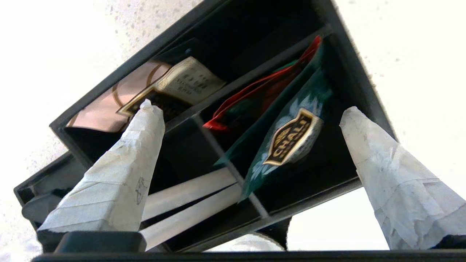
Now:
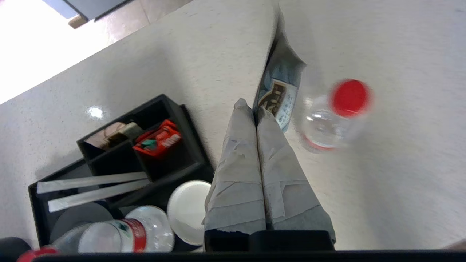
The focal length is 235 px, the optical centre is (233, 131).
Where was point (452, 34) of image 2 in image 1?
out of view
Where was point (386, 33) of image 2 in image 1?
out of view
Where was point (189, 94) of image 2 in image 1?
out of view
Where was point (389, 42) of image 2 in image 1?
out of view
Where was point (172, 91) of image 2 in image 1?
out of view
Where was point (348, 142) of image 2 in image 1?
out of view
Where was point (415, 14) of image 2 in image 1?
out of view
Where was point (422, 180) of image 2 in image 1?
out of view
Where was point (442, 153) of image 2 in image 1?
out of view
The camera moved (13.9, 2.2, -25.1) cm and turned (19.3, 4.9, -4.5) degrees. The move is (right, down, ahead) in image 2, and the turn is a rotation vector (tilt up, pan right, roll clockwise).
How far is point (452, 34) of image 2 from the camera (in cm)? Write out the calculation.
In image 1: out of view, so can't triangulate
Depth ~ 40.1 cm
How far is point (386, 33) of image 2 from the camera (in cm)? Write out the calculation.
In image 1: out of view, so can't triangulate
Depth ~ 42.1 cm
